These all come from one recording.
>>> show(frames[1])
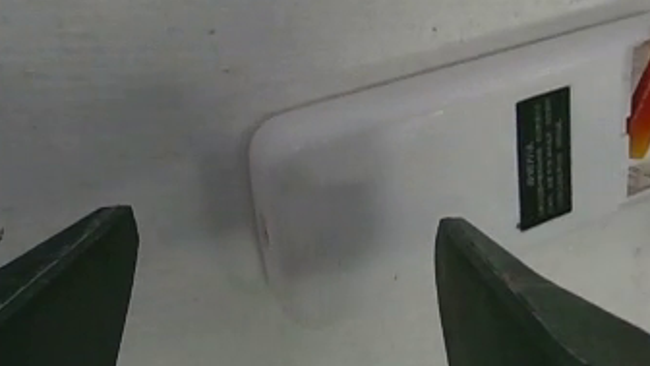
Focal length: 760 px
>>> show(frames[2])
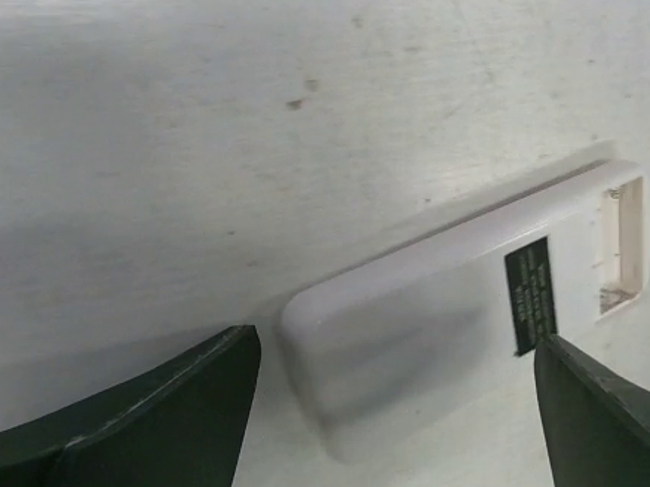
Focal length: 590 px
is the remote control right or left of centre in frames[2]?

right

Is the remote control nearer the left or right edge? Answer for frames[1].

right

